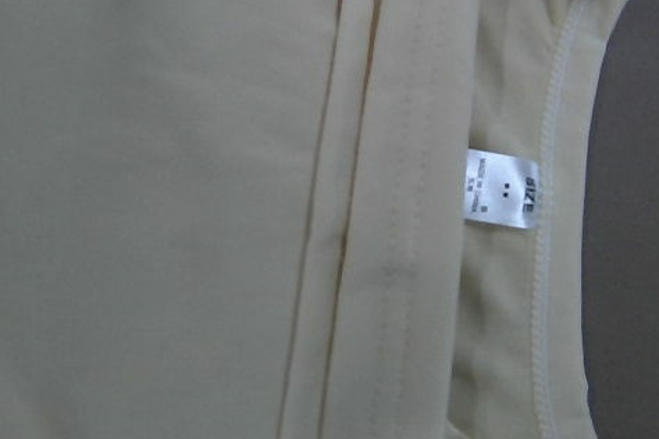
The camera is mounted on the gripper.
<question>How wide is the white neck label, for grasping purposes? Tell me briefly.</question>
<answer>About 2.3 cm, judging by the image.</answer>
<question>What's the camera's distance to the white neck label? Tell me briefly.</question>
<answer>Around 19.1 cm.</answer>
